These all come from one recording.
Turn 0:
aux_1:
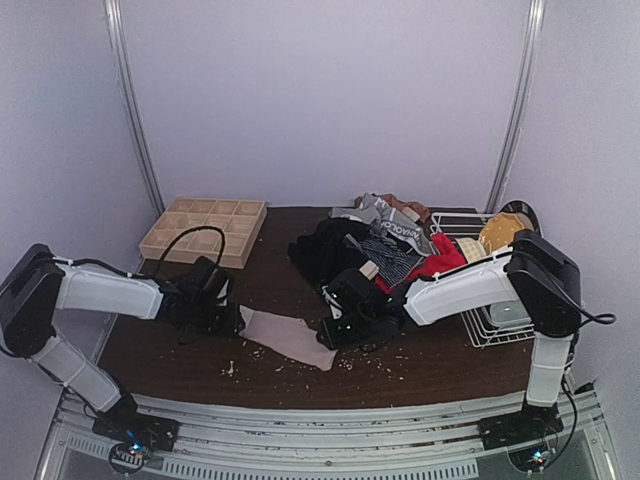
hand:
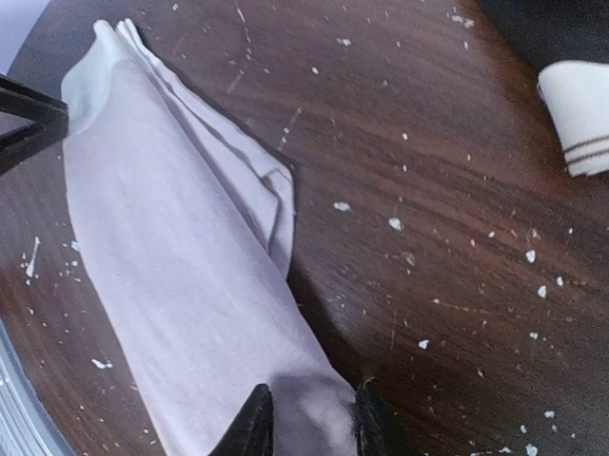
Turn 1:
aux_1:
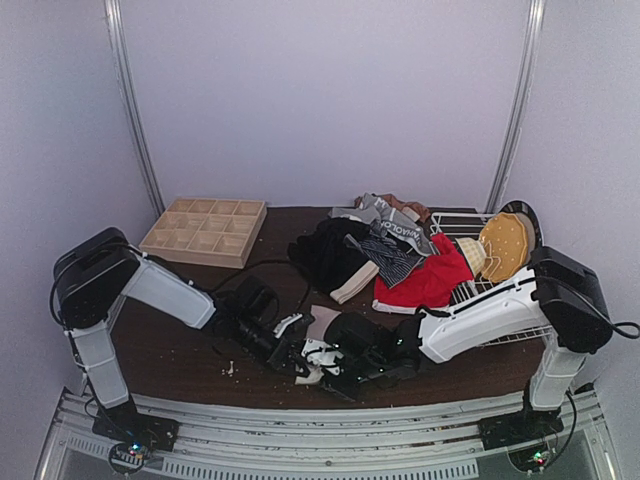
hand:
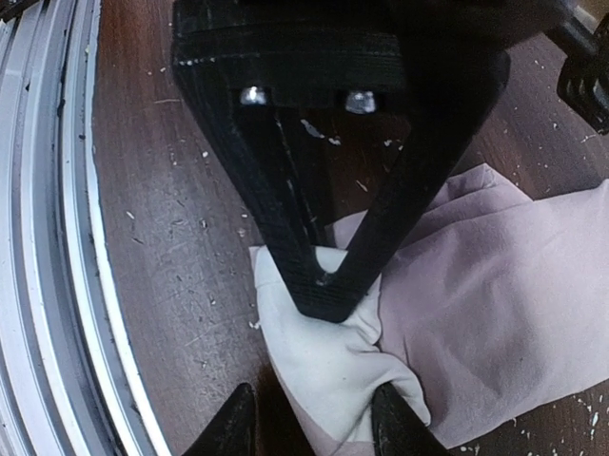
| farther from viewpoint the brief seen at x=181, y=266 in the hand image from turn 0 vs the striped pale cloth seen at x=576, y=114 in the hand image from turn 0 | the brief |
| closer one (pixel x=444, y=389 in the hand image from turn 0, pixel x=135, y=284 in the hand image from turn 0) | pixel x=444, y=389 in the hand image from turn 0 |
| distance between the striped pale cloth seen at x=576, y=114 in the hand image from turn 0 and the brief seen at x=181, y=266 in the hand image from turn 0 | 14.6 centimetres |
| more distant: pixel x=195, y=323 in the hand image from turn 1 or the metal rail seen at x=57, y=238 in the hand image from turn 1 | the metal rail seen at x=57, y=238 in the hand image from turn 1 |
